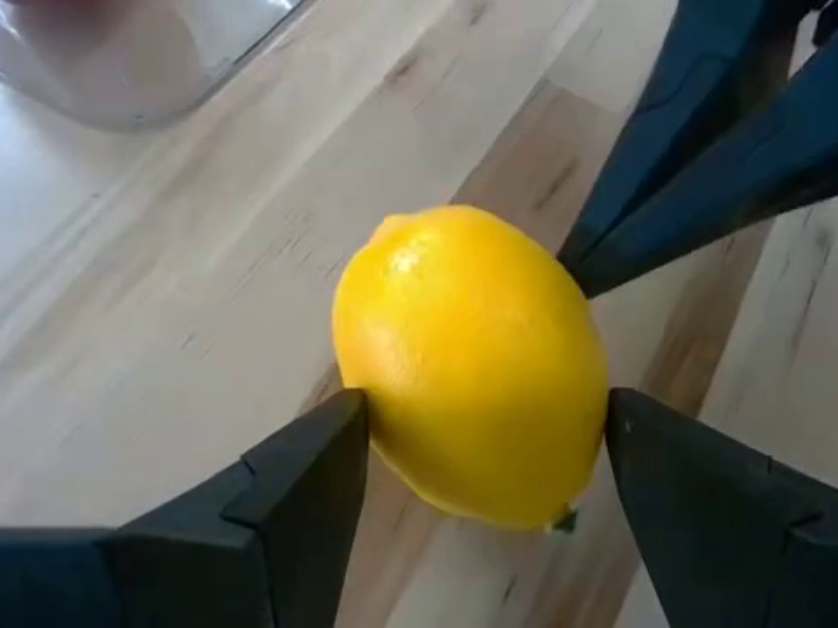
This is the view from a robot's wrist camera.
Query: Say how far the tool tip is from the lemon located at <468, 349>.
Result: About 20 millimeters from the lemon located at <468, 349>.
